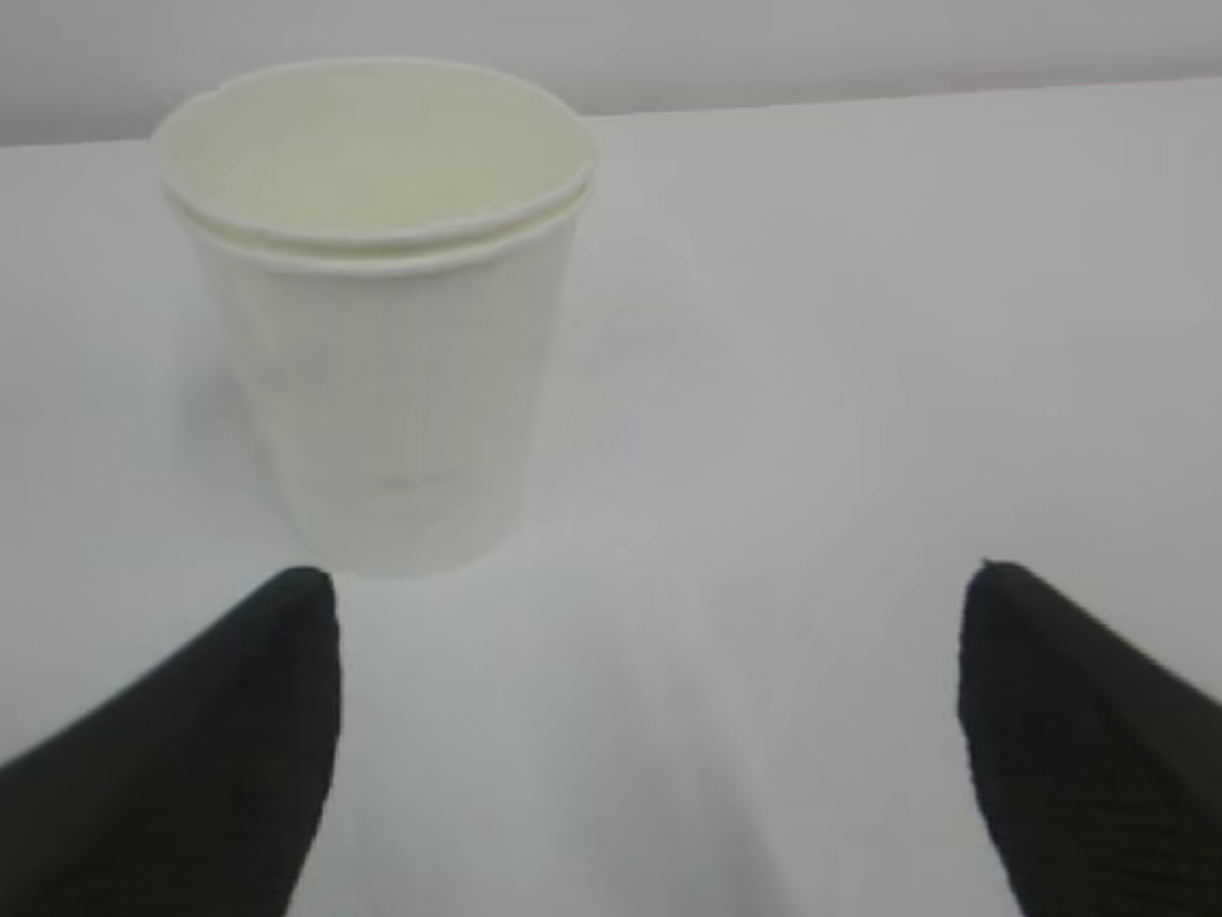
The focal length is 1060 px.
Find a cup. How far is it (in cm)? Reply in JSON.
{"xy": [386, 315], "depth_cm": 18.0}
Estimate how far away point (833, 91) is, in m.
0.47
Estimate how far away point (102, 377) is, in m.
0.27
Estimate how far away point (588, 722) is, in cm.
20.0
